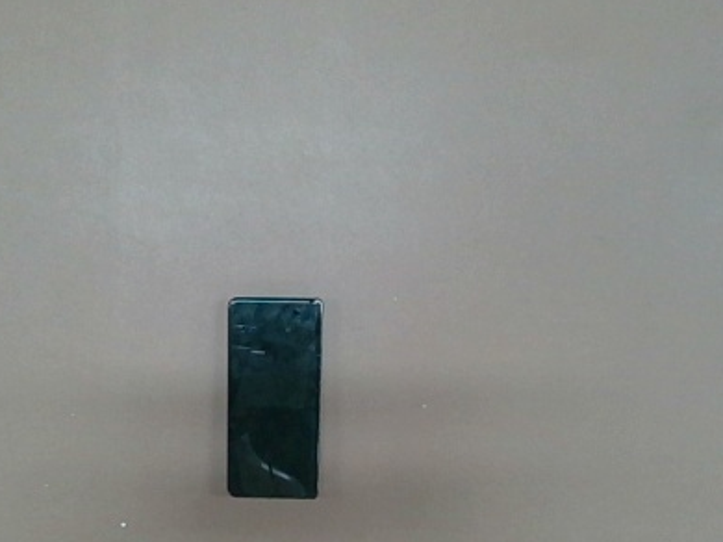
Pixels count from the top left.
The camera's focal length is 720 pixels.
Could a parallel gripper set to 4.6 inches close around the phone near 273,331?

yes

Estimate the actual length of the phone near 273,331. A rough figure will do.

6 inches

